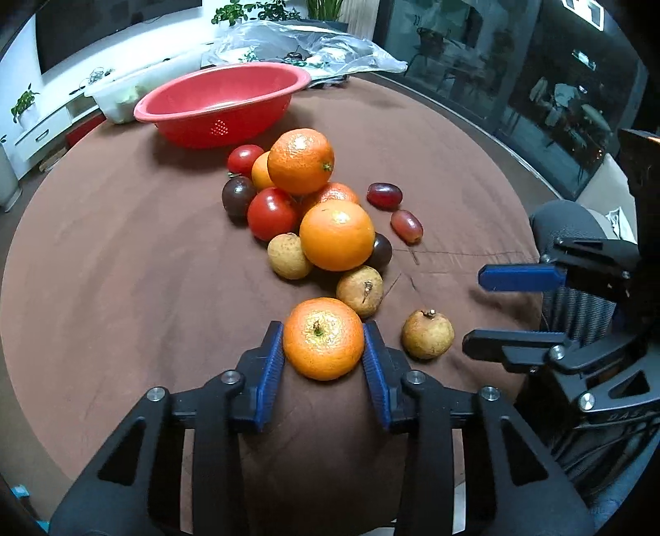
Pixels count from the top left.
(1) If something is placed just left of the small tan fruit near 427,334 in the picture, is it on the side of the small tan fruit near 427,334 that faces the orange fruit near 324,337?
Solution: yes
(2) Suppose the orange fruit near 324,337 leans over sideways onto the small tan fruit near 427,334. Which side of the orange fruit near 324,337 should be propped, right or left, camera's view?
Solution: right
